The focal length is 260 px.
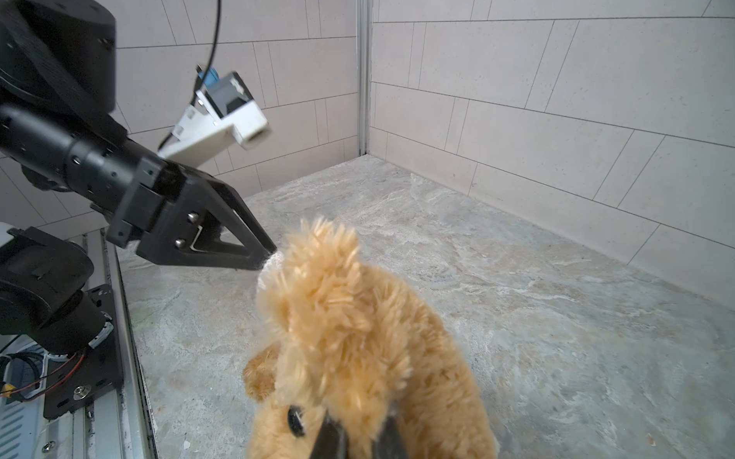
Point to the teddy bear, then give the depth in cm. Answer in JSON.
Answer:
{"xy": [356, 338], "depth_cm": 7.3}

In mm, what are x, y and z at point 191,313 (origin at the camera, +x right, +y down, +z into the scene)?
(-274, 121, 384)

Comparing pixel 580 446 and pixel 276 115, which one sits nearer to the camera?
pixel 580 446

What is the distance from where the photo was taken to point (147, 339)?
34.7 cm

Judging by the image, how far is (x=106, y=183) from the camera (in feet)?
0.601

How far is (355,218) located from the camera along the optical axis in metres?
0.598

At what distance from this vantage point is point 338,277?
80 millimetres

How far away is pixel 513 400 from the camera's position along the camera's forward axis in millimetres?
307

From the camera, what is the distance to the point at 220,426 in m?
0.270

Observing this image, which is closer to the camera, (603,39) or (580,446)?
(580,446)

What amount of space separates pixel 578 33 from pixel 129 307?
0.847 meters

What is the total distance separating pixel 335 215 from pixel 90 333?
0.436m

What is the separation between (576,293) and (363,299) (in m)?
0.502

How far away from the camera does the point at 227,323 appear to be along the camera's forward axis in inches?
14.64

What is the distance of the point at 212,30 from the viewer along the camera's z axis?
1.848ft

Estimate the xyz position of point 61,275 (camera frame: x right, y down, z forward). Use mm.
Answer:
(-340, 46, 267)

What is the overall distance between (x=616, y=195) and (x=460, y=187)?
11.86 inches

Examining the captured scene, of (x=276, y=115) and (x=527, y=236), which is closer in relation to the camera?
(x=527, y=236)
